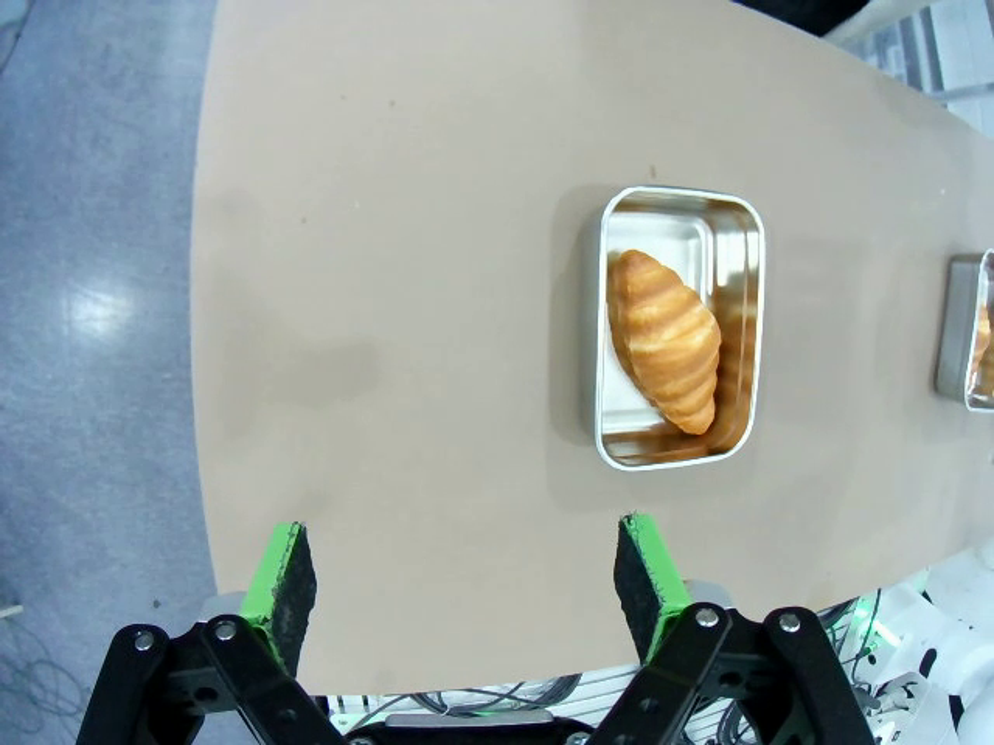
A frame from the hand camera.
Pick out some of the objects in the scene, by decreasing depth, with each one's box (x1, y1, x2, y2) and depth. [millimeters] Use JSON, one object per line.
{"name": "silver metal tray", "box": [935, 250, 994, 413], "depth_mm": 452}
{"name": "silver metal tray", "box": [593, 186, 764, 470], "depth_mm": 404}
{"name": "croissant", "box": [607, 250, 721, 435], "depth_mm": 366}

